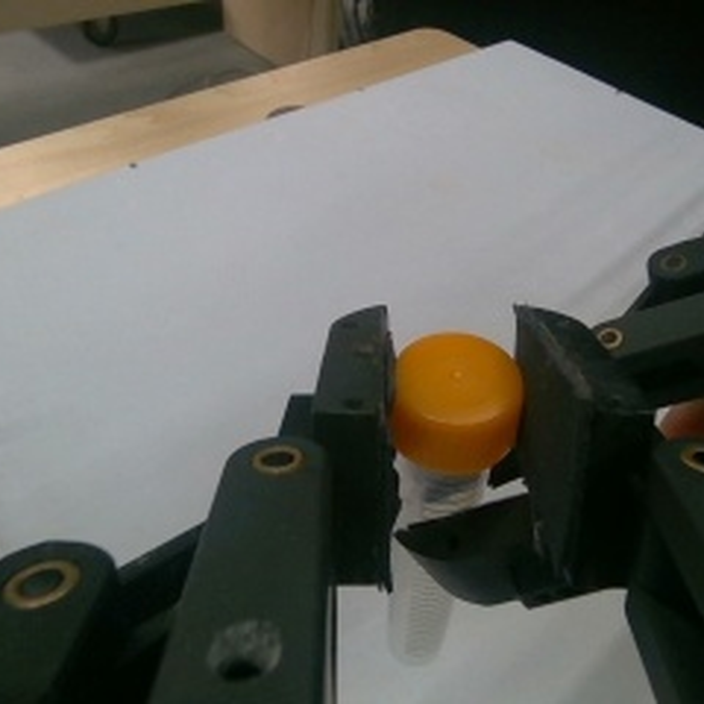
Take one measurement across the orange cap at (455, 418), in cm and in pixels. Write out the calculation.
Real size ≈ 2.2 cm
Edges: (450, 473), (464, 336)
Apparent size = √((464 - 450)² + (473 - 336)²) = 138 px
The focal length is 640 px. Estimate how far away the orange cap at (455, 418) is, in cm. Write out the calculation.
Distance = focal length × real size / apparent size = 640 × 2.2 / 138 = 10.2 cm
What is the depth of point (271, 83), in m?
0.548
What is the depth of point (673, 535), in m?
0.064
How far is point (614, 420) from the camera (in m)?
0.073
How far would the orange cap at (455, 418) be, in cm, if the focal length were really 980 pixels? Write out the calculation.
Distance = focal length × real size / apparent size = 980 × 2.2 / 138 = 15.6 cm
